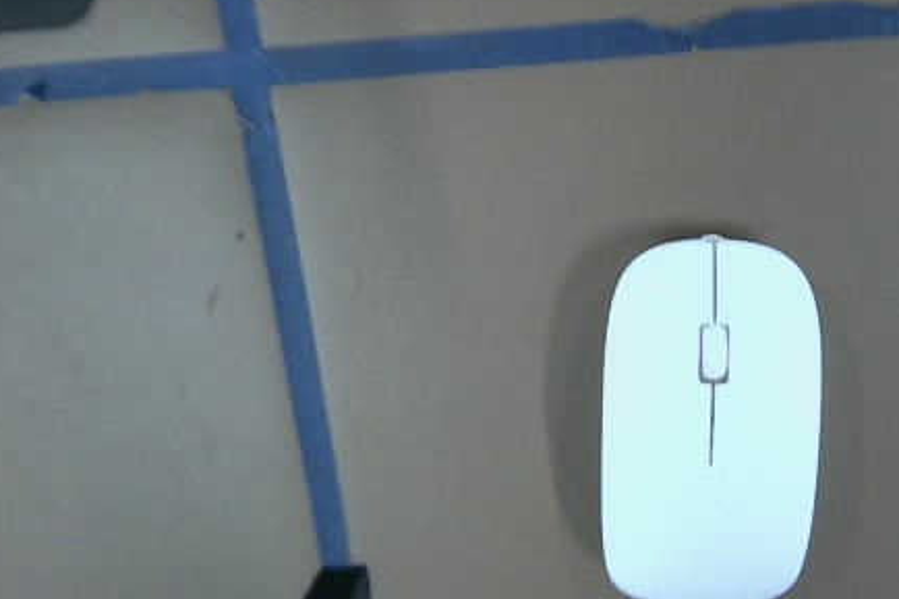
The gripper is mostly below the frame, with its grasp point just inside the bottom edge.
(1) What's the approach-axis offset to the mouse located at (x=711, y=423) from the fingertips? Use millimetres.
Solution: 94 millimetres
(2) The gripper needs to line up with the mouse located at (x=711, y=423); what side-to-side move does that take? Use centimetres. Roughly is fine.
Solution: right: 2 centimetres
